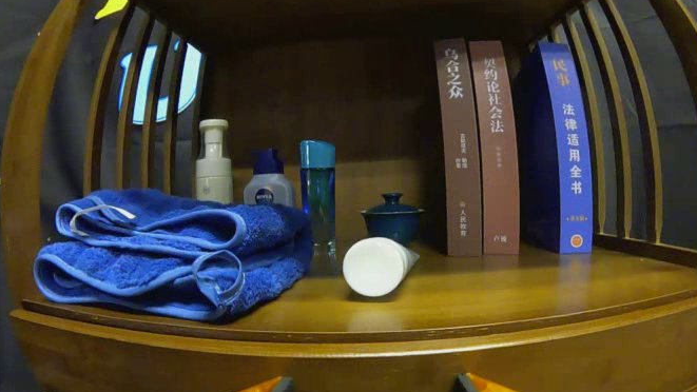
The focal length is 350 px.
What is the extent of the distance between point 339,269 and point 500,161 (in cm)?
21.2

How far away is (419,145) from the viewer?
0.518 meters

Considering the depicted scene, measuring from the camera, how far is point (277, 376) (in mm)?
131

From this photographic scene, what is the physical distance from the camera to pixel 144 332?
151 mm

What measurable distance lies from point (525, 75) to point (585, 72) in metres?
0.089

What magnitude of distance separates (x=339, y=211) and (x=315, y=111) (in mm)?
186

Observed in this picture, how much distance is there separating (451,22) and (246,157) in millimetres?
409

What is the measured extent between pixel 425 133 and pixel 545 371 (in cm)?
44.7

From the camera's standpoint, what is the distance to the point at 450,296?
0.198 metres

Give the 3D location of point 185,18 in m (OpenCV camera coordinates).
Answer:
(-0.244, -0.311, 0.404)

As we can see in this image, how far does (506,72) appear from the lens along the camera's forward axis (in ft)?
1.124

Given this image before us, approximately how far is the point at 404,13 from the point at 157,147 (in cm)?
41.0

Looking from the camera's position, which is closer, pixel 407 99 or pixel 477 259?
pixel 477 259

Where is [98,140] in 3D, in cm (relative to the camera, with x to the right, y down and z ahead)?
(-25.9, -7.7, 28.6)

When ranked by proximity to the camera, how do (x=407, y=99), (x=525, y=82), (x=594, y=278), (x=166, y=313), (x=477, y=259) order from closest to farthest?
(x=166, y=313), (x=594, y=278), (x=477, y=259), (x=525, y=82), (x=407, y=99)

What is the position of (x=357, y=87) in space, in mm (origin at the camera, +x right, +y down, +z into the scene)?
(12, -200, 531)

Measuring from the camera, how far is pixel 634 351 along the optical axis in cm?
11.9

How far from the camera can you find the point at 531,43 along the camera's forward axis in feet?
1.585

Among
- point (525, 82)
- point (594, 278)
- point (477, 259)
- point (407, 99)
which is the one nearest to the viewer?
point (594, 278)

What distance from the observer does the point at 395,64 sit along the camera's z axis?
20.79 inches

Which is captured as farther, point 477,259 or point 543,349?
point 477,259

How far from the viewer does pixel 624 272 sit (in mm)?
207

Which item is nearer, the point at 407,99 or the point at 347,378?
the point at 347,378
